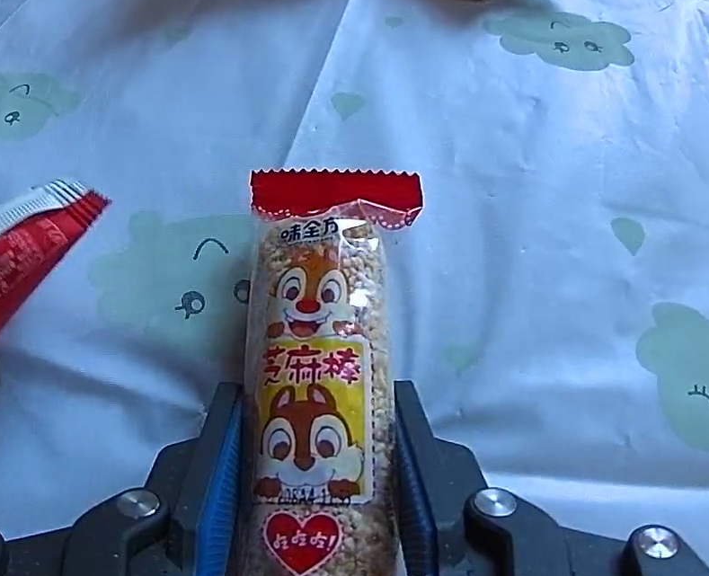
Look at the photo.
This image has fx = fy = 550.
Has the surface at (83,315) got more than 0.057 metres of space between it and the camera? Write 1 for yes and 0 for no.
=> 1
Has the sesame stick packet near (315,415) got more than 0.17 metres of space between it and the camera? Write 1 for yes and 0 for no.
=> 0
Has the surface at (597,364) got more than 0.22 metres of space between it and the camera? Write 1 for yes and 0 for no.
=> 0
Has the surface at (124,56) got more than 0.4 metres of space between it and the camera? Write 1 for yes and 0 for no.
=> 0
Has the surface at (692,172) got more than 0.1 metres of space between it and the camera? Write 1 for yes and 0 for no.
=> 1
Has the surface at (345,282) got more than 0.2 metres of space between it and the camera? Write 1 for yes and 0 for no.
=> 0
